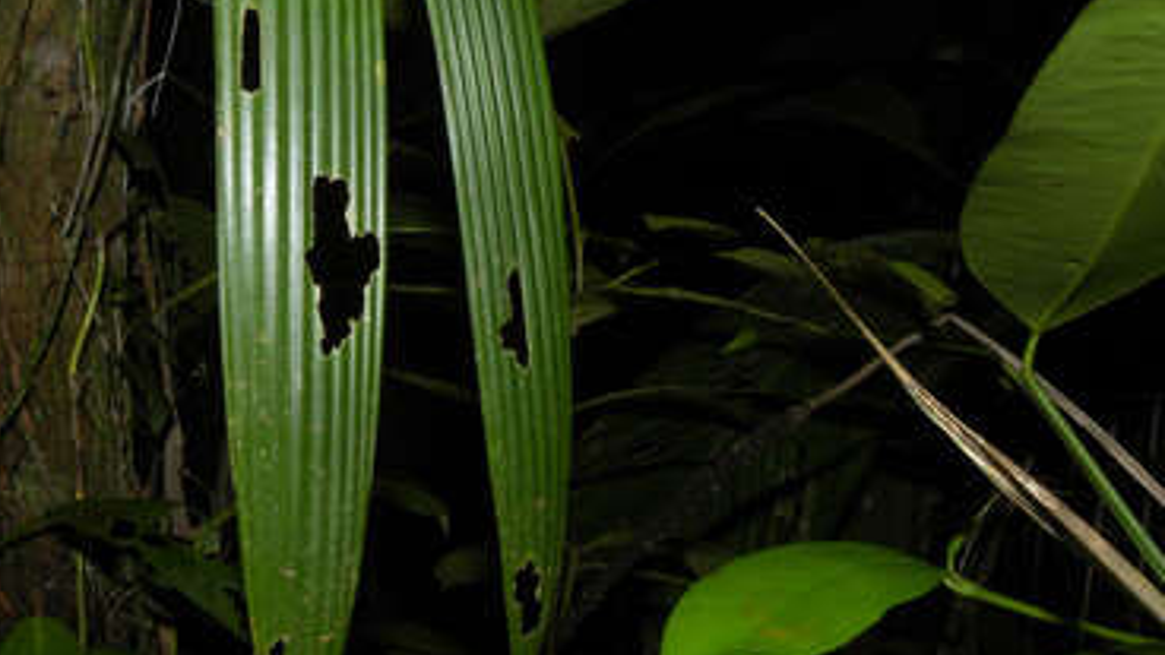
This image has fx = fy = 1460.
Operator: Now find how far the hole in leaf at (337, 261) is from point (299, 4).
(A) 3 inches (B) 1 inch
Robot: (A) 3 inches
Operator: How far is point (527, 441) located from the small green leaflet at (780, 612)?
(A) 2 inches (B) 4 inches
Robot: (B) 4 inches
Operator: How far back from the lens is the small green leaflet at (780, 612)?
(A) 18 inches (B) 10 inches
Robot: (A) 18 inches
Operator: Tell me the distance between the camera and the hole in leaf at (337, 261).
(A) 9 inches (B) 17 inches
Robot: (B) 17 inches
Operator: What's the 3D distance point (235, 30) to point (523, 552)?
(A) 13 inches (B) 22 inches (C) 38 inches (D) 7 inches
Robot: (D) 7 inches
